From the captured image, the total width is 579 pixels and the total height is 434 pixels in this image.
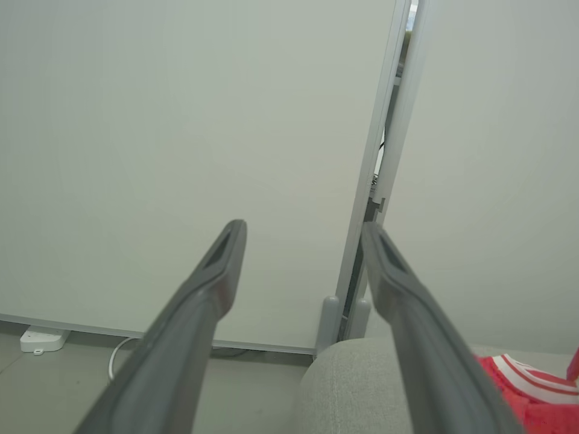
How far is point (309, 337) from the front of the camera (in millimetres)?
770

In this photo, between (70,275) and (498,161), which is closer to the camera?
(498,161)

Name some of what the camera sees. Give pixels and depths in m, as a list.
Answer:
- seat (352, 386): 0.353 m

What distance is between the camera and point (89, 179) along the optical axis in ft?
2.107

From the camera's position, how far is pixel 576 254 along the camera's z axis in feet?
2.245

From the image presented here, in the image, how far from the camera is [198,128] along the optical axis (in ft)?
1.993

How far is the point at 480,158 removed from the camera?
2.016 ft

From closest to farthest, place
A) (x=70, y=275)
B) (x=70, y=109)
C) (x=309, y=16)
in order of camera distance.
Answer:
(x=309, y=16), (x=70, y=109), (x=70, y=275)

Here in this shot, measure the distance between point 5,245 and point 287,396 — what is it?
753 millimetres

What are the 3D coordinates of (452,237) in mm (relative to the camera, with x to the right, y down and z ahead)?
(385, 49, 676)

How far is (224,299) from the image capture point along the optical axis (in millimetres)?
86

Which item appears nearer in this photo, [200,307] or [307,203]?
[200,307]

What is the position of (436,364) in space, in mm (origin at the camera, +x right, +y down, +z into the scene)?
(31, 31, 59)

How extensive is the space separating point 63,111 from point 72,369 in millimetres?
598

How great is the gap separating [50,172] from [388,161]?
719mm

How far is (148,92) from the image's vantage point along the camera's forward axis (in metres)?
0.588

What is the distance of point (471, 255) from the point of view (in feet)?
2.265

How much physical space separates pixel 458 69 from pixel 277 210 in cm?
46.7
